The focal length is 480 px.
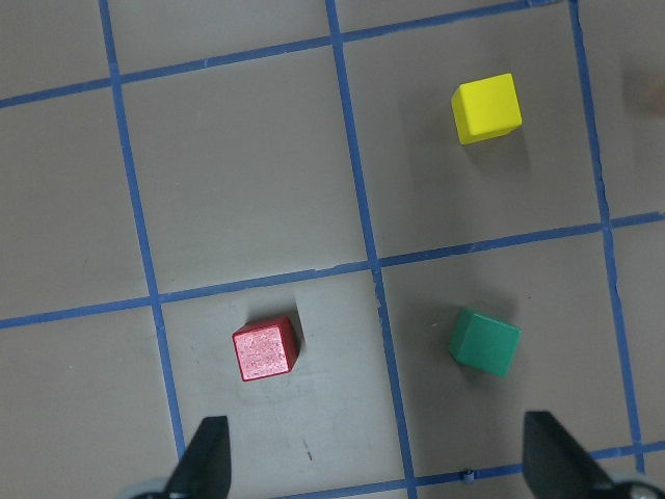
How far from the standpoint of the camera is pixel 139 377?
526 millimetres

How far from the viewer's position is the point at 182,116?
0.513 meters

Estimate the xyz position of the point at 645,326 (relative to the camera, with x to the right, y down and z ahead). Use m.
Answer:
(0.323, 0.079, 0.500)

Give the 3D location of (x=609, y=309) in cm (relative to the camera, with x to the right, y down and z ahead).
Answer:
(28.6, 6.0, 50.1)

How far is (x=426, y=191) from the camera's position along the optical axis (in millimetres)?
505

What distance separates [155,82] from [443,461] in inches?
19.97

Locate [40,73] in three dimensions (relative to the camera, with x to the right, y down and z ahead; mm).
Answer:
(-318, -192, 518)

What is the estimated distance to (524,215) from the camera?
501 mm

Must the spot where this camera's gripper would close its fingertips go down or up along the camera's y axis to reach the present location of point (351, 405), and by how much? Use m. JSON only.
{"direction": "down", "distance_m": 0.108}

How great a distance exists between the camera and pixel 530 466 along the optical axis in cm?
14.0

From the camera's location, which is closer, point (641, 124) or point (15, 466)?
point (641, 124)

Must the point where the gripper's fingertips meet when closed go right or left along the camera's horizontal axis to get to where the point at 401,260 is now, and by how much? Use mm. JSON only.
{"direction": "right", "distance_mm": 58}

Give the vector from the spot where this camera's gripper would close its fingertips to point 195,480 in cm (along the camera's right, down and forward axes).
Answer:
(-4.5, -0.4, -4.8)

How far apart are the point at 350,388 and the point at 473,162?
27.1 cm

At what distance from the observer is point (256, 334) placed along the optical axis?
18.44 inches

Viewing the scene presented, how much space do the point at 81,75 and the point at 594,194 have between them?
0.556 metres

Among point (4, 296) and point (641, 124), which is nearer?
point (641, 124)

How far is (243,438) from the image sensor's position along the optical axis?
524 millimetres

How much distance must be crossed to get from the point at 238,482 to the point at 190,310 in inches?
7.72

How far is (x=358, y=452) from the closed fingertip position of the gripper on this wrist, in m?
0.393

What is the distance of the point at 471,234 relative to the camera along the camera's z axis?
0.504 m

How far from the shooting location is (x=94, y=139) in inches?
20.40

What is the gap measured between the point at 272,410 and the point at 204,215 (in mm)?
222

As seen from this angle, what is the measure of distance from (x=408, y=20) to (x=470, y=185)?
0.600 feet
